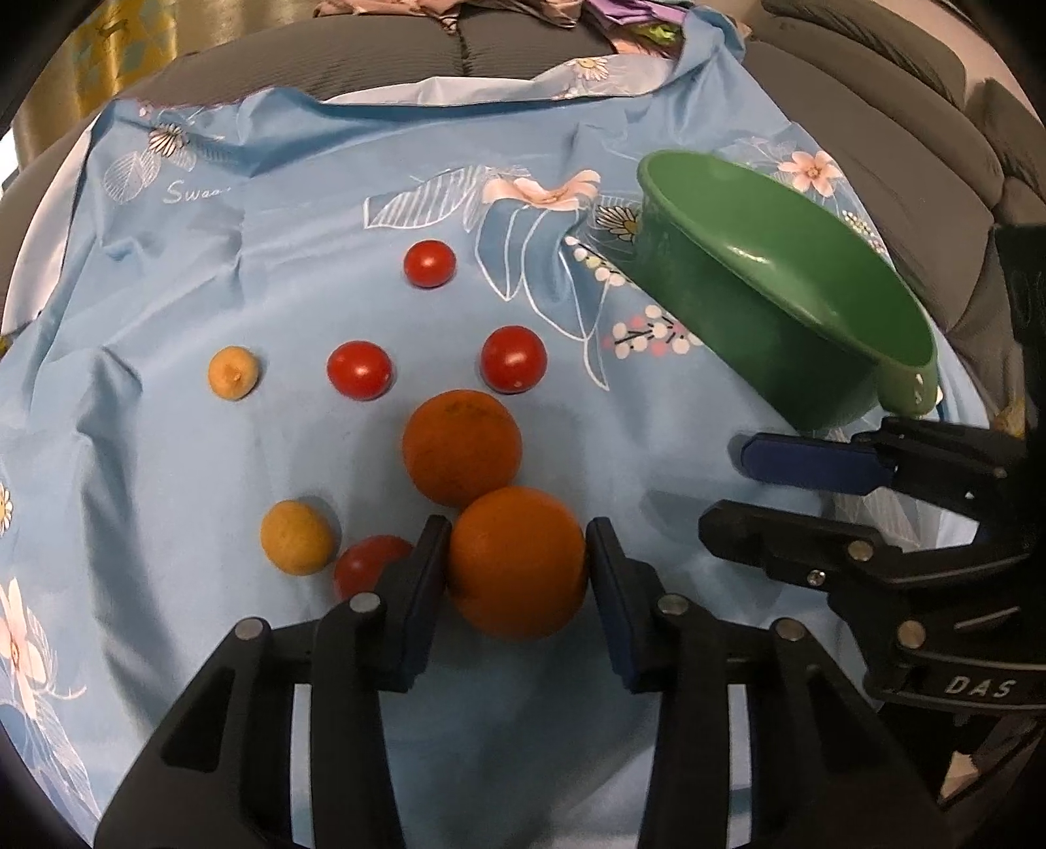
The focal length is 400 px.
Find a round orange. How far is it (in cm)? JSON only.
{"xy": [517, 578], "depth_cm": 9.4}
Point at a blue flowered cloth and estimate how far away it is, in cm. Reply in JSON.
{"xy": [263, 222], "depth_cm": 22.9}
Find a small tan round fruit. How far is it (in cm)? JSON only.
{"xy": [295, 535], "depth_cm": 11.4}
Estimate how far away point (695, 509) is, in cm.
14.3
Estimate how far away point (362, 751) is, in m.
0.040
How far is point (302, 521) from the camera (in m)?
0.117
